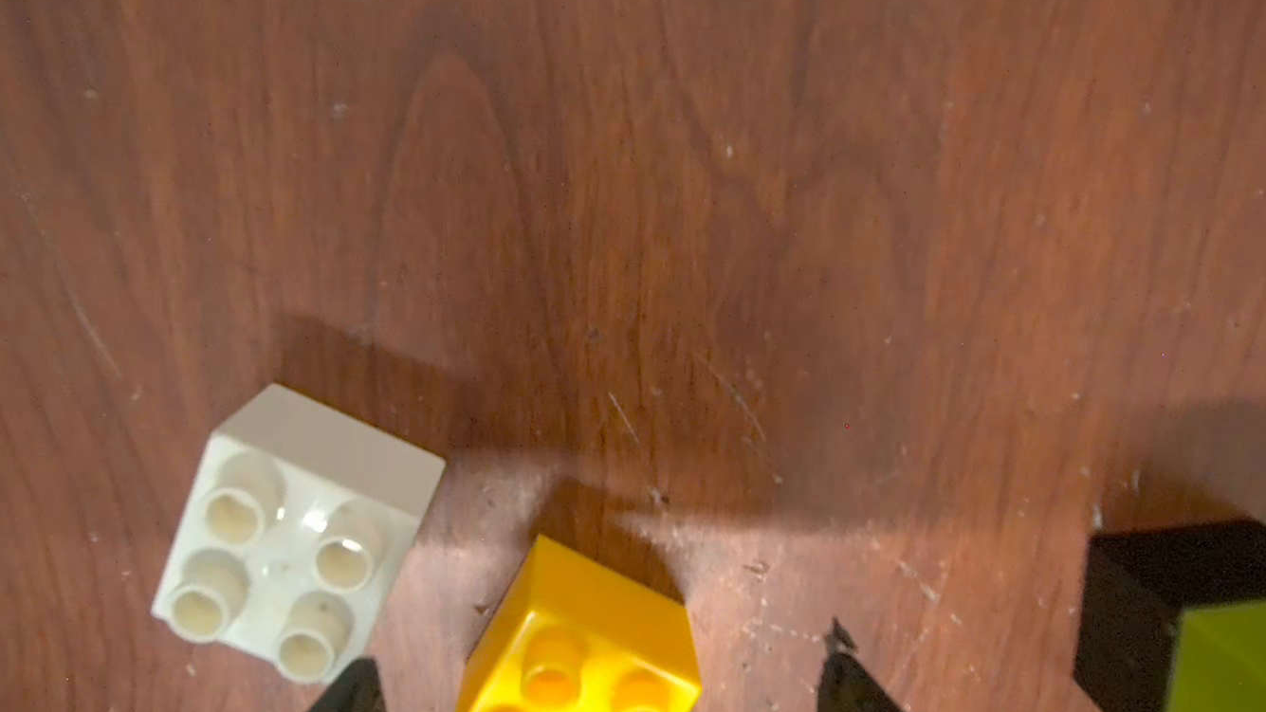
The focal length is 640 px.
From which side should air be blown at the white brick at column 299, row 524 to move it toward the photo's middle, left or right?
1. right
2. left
2.
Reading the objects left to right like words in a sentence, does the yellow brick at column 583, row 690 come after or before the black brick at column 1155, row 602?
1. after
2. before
2.
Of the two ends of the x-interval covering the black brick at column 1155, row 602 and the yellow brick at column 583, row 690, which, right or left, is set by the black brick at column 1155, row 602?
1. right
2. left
1.
